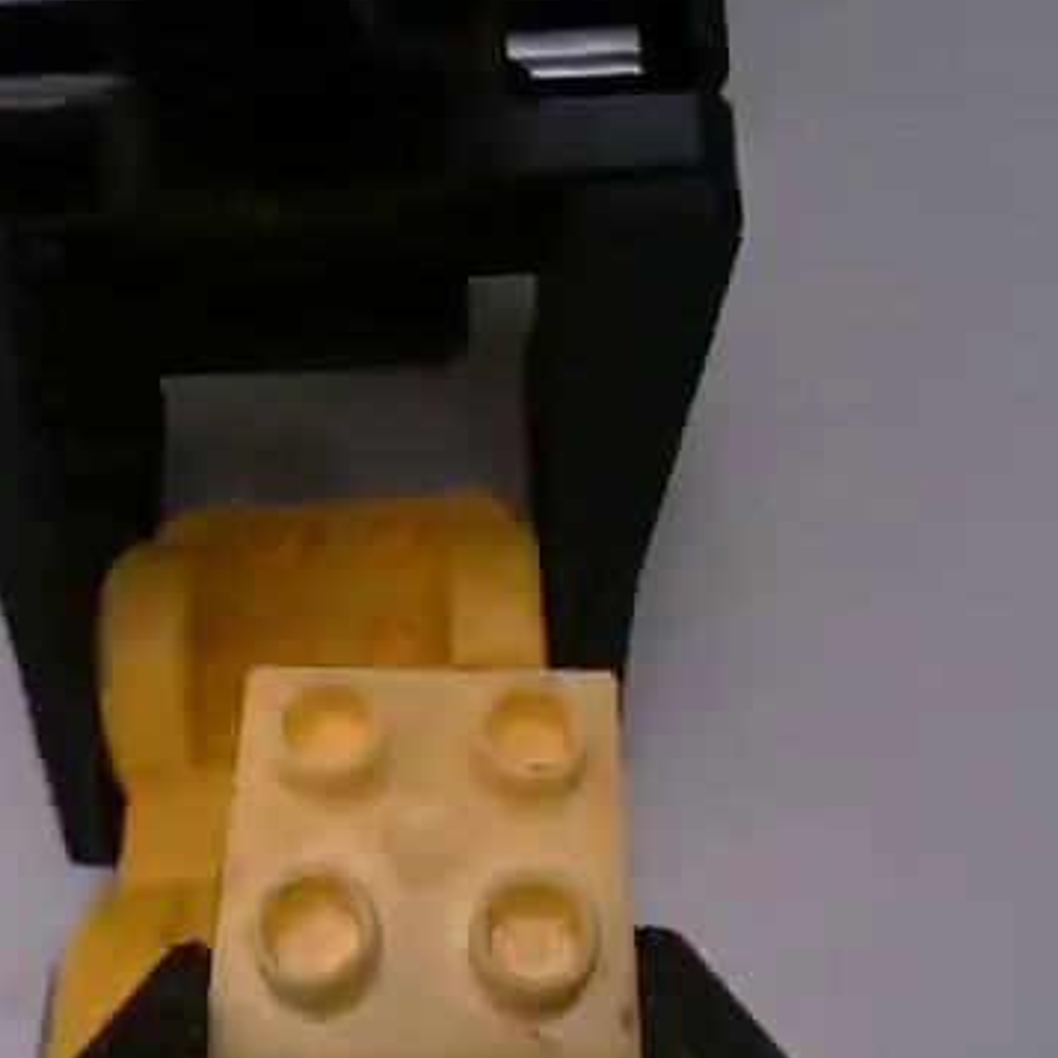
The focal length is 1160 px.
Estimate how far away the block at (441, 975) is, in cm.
8.3
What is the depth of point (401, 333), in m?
0.164
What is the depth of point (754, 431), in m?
0.188
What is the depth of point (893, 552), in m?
0.176
